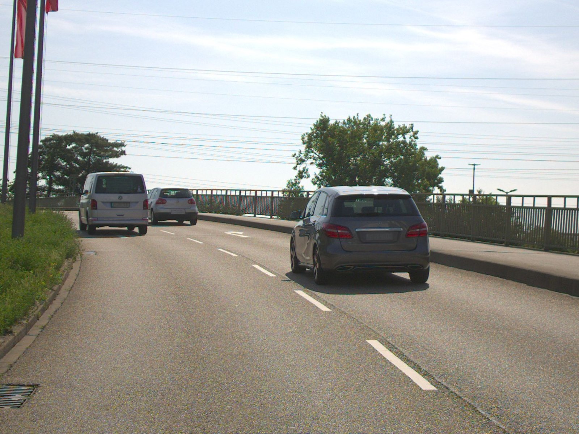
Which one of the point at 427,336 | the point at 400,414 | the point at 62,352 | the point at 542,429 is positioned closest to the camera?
the point at 542,429

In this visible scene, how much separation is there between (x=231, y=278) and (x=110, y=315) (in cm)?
611

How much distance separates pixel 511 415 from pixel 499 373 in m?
1.87

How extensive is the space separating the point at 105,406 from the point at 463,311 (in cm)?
746

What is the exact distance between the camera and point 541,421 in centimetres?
830

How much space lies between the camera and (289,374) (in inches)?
419

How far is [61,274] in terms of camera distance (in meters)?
18.2

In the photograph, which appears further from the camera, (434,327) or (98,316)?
(98,316)

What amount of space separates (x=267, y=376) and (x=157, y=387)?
105 cm

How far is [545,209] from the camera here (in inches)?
1090

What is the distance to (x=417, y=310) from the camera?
618 inches

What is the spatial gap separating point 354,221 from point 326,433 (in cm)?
1026

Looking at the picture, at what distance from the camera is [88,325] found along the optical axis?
46.9 feet

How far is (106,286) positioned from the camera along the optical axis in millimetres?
19615

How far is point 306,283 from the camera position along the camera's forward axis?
65.6ft

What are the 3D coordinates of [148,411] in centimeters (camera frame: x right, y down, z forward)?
(-98, 135, 865)

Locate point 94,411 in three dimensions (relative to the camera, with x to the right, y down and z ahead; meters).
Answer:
(-1.37, 1.36, 8.69)

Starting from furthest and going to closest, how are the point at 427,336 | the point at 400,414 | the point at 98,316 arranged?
the point at 98,316
the point at 427,336
the point at 400,414

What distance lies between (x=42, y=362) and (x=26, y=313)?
1726mm

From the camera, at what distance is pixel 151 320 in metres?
14.7

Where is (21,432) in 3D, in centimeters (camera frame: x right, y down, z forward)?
(-175, 140, 810)

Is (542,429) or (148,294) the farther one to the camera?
(148,294)

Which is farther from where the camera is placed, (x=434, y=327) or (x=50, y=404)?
(x=434, y=327)
